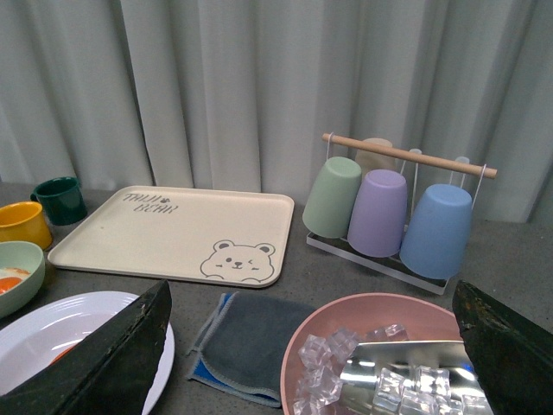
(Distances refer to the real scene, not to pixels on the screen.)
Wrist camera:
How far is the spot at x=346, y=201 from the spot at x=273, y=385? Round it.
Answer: 10in
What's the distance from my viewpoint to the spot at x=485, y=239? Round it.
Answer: 24in
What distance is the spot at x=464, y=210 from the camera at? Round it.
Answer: 16in
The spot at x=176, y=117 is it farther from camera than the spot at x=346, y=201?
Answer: yes
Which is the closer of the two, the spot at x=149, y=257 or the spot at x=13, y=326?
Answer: the spot at x=13, y=326
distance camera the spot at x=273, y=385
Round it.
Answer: 14in
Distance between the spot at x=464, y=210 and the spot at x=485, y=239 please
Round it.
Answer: 11in
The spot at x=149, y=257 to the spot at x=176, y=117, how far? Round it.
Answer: 11in
